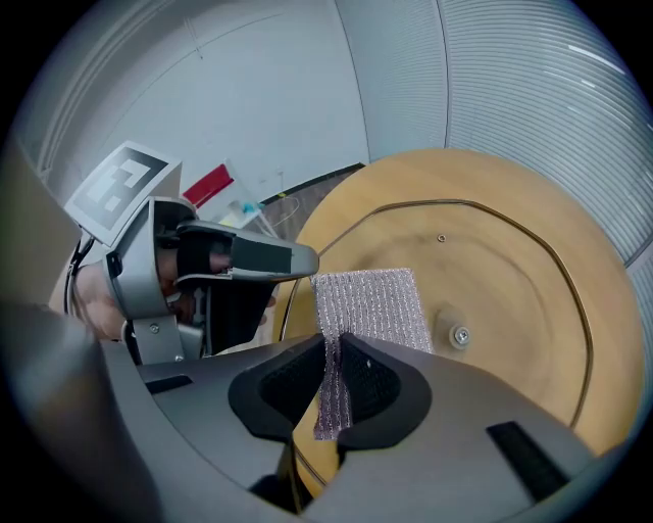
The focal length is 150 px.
[request] Give the pixel coordinates of the cloth. Answer 'not visible' if you can't see it.
[reply] (370,303)
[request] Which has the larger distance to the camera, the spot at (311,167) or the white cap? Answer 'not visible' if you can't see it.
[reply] not visible
